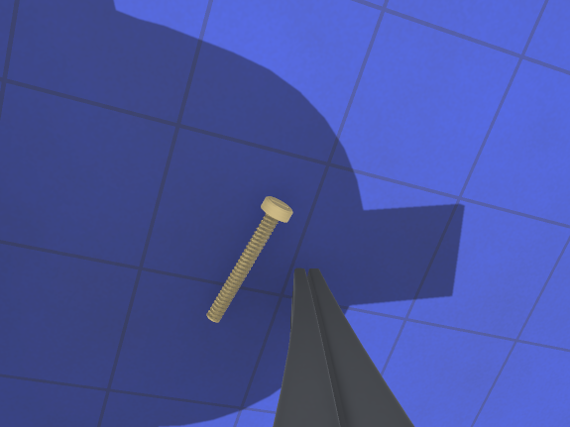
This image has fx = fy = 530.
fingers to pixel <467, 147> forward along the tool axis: 0.010 meters
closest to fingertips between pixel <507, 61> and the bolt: the bolt
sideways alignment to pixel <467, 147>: right by 0.031 meters
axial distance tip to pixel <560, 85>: 0.014 meters
